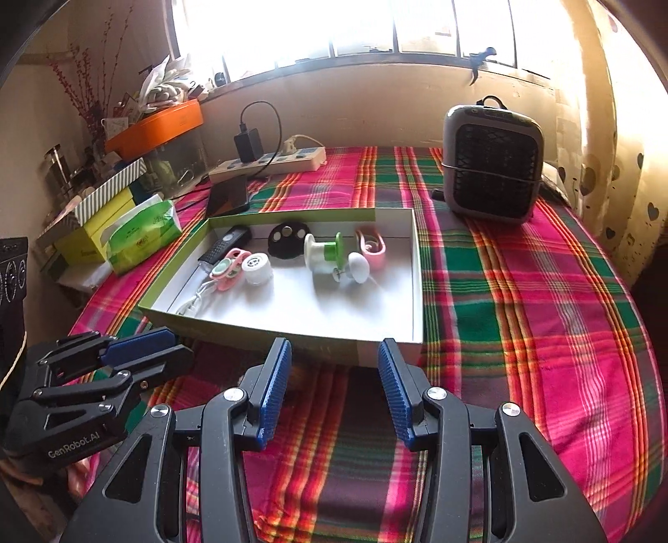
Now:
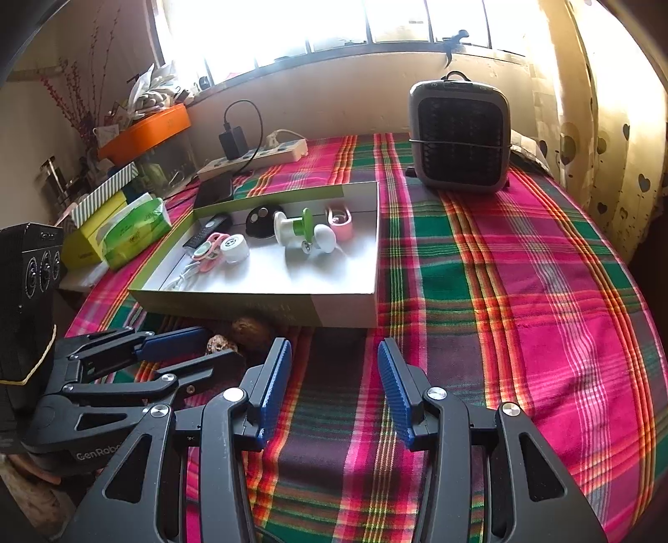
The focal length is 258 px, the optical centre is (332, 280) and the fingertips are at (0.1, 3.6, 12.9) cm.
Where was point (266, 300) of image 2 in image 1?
[305, 340]
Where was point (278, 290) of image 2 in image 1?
[314, 328]
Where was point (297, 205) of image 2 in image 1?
[324, 225]
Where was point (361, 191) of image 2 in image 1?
[394, 216]
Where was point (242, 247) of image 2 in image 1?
[266, 269]
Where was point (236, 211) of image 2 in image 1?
[255, 224]
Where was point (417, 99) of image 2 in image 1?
[456, 124]
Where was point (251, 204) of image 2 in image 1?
[273, 218]
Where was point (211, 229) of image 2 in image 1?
[229, 243]
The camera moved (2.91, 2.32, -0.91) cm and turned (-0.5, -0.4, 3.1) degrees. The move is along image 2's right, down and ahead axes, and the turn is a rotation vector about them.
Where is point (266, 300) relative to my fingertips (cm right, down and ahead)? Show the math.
In image 1: (305, 340)
Lens distortion: small
Corrected for the turn = (305, 340) rotated by (0.5, 0.4, -3.1) degrees = (310, 339)
Disparity in x = 310 − 266 = 44 px
Pixels from centre = 310 − 332 = -22 px
Depth = (focal length × move right − pixels from centre × move ahead) / disparity = (258 × 2.91 − (-22) × (-0.91)) / 44 = (750.78 − 20.02) / 44 = 730.76 / 44 = 16.6 cm
Right of the camera = (x − centre x) × depth / focal length = (266 − 332) × 16.6 / 258 = -4.2 cm
Down from the camera = (y − centre y) × depth / focal length = (300 − 280) × 16.6 / 258 = 1.3 cm
From the fingertips = (right, down, depth) − fingertips = (-4.2, 1.3, 16.6) − (0.1, 3.6, 12.9) = (-4.3, -2.3, 3.7) cm
Between the fingers? no
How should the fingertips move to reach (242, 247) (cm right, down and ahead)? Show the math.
In image 1: (266, 269)
Lens distortion: too large to triangulate
Estimated depth ≈ 24.1 cm
Right of the camera ≈ -8.8 cm
Down from the camera ≈ -3.2 cm
From the fingertips = (right, down, depth) − fingertips = (-8.8, -3.2, 24.1) − (0.1, 3.6, 12.9) = (-8.9, -6.8, 11.2) cm
Between the fingers? no
